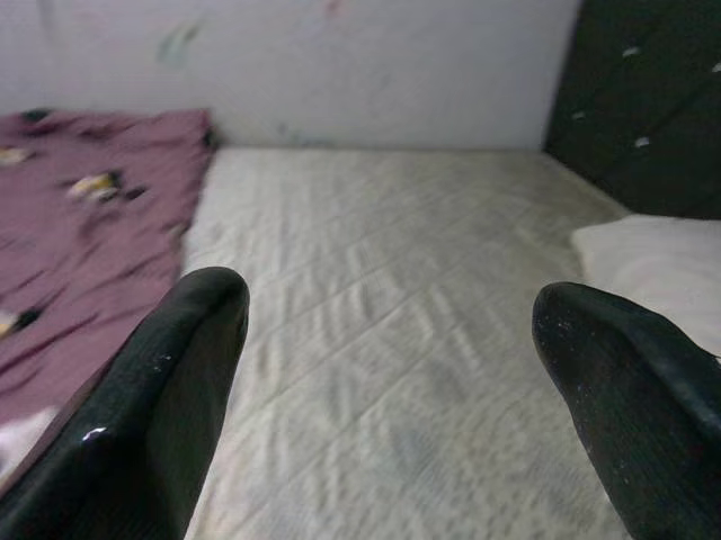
Q1. camera to the point at (640, 378) distance pls
Answer in inches.
A1. ~2.7 in

Q2. camera to the point at (506, 341) distance pls
Answer in inches.
A2. ~27.8 in

Q3. camera to the point at (402, 500) distance pls
Answer in inches.
A3. ~18.8 in

Q4. camera to the point at (139, 267) distance pls
Answer in inches.
A4. ~30.7 in

Q5. camera to the point at (99, 289) distance pls
Answer in inches.
A5. ~28.7 in

Q6. camera to the point at (503, 353) distance pls
Answer in inches.
A6. ~26.9 in

